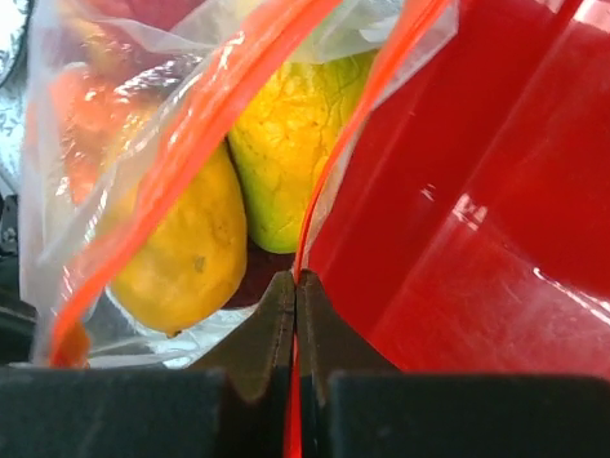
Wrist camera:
Q: Estimate how far from the lens the spot at pixel 363,239 is.
A: Approx. 0.246 m
Q: Depth order question: does the spot at pixel 454,289 come after the spot at pixel 561,218 going away from the camera?
A: Yes
Q: Guess how far the spot at pixel 255,379 is from the lens.
A: Approx. 0.074 m
Q: Between the spot at pixel 590,147 and the spot at pixel 454,289, how far is it?
A: Approx. 0.080 m
Q: Farther one, the spot at pixel 445,231 or the spot at pixel 213,238?
A: The spot at pixel 445,231
Q: I'd like to know the distance between the spot at pixel 561,218 and the spot at pixel 445,231.
A: Approx. 0.048 m
